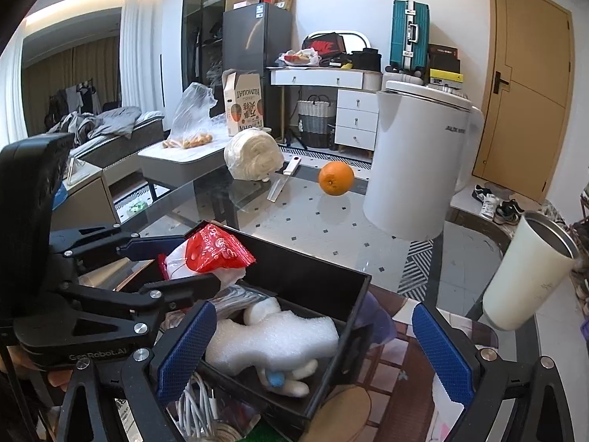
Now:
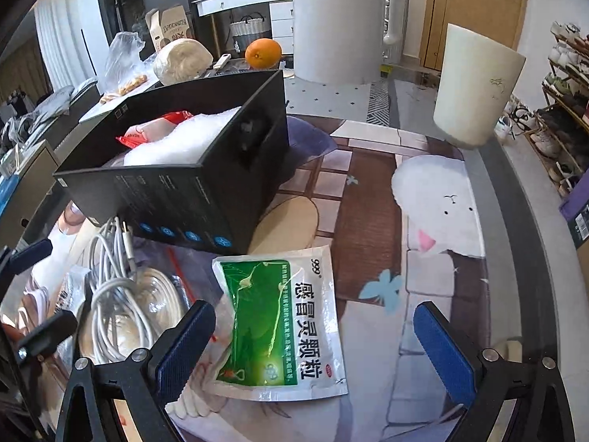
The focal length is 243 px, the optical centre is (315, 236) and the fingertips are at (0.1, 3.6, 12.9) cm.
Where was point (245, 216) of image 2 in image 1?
[318, 413]
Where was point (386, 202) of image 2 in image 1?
[424, 399]
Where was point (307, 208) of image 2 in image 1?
[363, 399]
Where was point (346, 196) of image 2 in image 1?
[395, 391]
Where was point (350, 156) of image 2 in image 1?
[405, 348]
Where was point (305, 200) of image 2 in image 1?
[362, 391]
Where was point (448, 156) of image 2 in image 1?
[486, 344]
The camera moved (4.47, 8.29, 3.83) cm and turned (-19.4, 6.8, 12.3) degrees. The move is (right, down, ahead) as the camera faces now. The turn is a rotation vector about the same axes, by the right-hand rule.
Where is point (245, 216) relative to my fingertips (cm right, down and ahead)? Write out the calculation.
In image 1: (318, 413)
Lens distortion: too large to triangulate
Depth ≈ 13.6 cm
Right of the camera = (x − centre x) × depth ÷ focal length = (245 − 315) × 13.6 ÷ 243 = -3.9 cm
Down from the camera = (y − centre y) × depth ÷ focal length = (216 − 236) × 13.6 ÷ 243 = -1.1 cm
From the fingertips = (right, down, depth) − fingertips = (-3.9, -1.1, 13.6) − (0.1, 3.6, 12.9) = (-4.0, -4.7, 0.7) cm
Between the fingers? no
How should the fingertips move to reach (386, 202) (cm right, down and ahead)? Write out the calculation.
In image 1: (424, 399)
Lens distortion: too large to triangulate
Depth ≈ 16.9 cm
Right of the camera ≈ 5.1 cm
Down from the camera ≈ -2.4 cm
From the fingertips = (right, down, depth) − fingertips = (5.1, -2.4, 16.9) − (0.1, 3.6, 12.9) = (5.0, -6.0, 4.0) cm
Between the fingers? no
